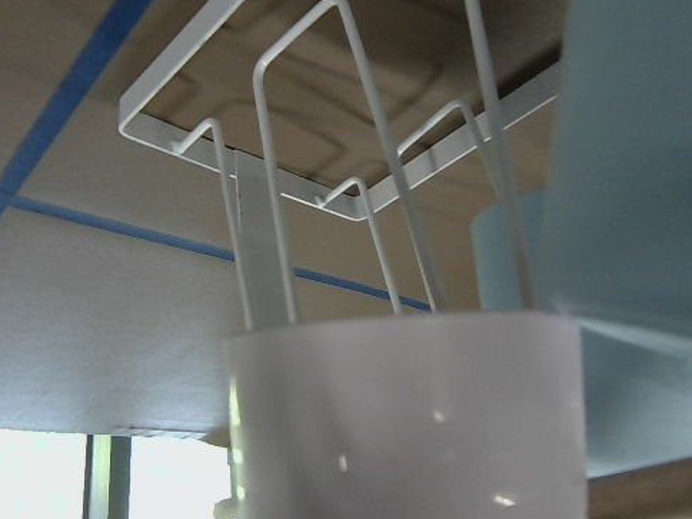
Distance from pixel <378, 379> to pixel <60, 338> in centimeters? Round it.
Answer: 40 centimeters
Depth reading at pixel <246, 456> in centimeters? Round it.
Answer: 12 centimeters
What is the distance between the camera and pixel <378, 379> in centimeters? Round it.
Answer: 10 centimeters
